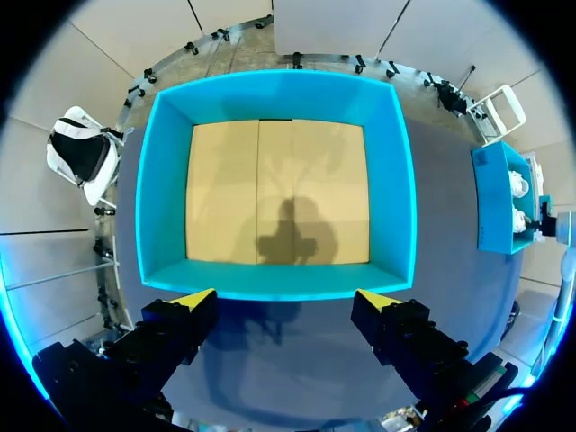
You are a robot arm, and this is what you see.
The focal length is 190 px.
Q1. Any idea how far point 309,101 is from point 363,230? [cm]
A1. 25.2

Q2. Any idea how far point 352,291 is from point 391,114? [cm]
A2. 25.4

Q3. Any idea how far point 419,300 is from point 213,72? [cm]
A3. 183.4

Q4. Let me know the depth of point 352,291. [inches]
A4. 8.0

